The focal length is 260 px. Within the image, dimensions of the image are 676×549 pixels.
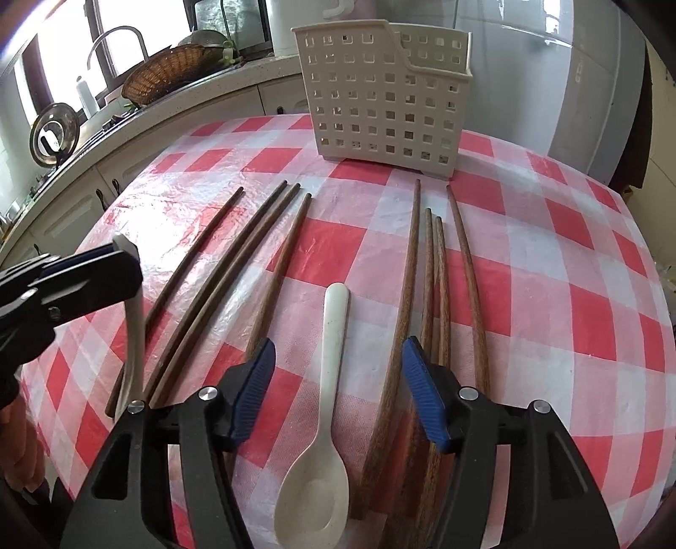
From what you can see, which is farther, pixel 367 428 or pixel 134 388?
pixel 367 428

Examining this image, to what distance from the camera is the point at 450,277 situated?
162 millimetres

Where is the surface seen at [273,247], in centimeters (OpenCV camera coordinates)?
(-4.9, -2.4, 19.0)

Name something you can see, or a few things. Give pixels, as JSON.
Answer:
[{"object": "sink tap", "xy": [127, 27]}]

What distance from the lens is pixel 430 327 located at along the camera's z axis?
0.461 feet

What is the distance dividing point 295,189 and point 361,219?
0.241 feet

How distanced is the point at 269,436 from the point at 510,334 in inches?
5.94

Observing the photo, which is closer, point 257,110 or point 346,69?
point 346,69

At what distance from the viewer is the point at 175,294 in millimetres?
175

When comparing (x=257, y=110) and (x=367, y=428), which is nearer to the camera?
(x=367, y=428)

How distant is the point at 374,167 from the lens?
0.24 meters

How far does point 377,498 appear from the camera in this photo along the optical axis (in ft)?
0.30

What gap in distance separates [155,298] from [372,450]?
0.634 feet

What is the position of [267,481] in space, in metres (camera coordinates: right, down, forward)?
(-0.037, 0.104, 0.101)

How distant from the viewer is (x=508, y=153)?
0.26 metres

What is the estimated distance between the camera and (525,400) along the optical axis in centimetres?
10.9

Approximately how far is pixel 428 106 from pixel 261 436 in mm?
257

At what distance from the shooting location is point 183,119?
39.2 centimetres
